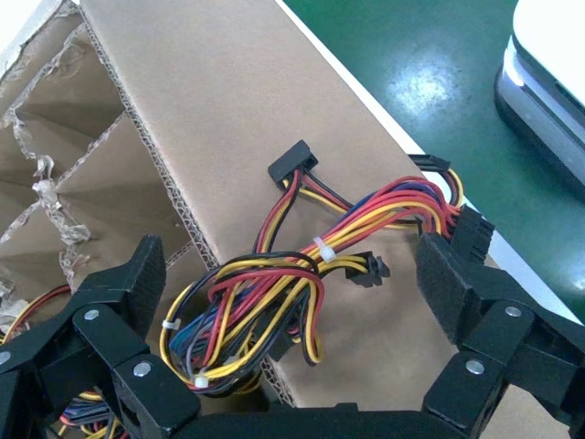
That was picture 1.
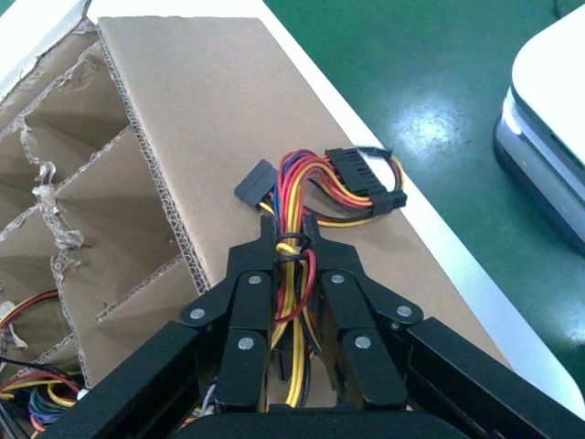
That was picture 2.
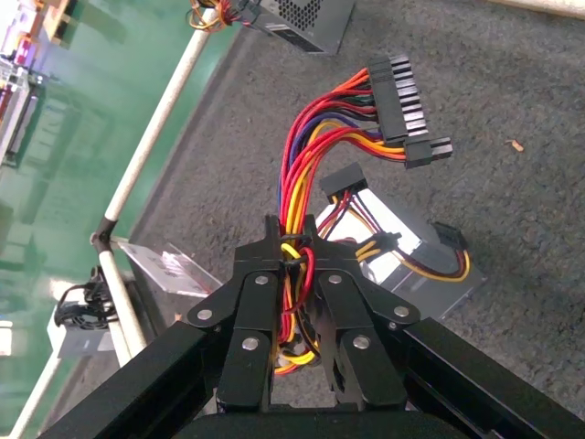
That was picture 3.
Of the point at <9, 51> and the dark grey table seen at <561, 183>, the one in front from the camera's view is the dark grey table seen at <561, 183>.
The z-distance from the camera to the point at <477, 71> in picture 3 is 444 mm.
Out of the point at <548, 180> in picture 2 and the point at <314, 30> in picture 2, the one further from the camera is the point at <314, 30> in picture 2.
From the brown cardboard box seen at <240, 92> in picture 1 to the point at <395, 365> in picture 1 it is 162 mm.
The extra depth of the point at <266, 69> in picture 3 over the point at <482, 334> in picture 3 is 316 mm.
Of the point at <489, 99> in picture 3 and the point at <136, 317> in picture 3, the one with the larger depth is the point at <136, 317> in picture 3.
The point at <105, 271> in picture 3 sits 797 mm from the camera.
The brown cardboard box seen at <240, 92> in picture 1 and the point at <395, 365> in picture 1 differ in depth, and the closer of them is the point at <395, 365> in picture 1.
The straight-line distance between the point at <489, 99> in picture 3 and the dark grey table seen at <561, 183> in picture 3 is 115 mm.
